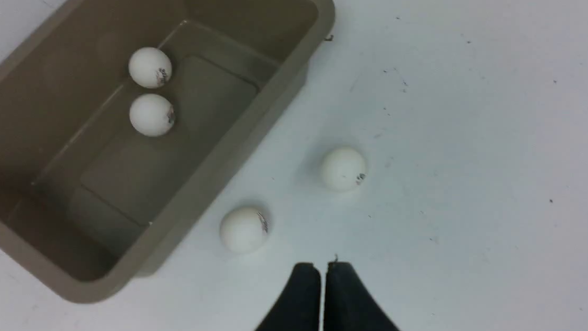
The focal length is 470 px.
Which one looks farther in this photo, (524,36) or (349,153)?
(524,36)

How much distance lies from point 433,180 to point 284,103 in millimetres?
150

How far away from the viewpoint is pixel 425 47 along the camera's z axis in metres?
0.477

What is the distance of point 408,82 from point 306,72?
0.328 feet

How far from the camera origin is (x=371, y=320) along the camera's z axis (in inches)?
3.40

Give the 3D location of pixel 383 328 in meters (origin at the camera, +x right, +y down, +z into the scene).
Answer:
(0.016, 0.029, 0.084)

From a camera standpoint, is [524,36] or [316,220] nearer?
[316,220]

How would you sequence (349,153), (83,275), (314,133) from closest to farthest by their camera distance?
(83,275) → (349,153) → (314,133)

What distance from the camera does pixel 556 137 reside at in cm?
41.4

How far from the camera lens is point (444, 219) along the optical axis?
39.5 cm

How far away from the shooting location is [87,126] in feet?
1.594

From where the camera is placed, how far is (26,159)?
1.470ft

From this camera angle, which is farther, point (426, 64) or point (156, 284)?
point (426, 64)

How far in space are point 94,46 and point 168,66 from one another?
2.65 inches

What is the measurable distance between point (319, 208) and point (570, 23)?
0.311 m

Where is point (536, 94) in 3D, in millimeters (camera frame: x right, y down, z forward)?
(224, -66, 436)

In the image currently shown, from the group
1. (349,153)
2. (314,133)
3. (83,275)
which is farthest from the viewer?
(314,133)

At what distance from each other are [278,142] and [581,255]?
10.70 inches

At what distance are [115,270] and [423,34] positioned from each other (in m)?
0.362

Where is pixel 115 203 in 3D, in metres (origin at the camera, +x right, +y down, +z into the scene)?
(-0.165, 0.035, 0.448)

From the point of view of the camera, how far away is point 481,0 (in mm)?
493

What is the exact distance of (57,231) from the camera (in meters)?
0.407

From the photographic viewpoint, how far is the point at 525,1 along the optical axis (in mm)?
485
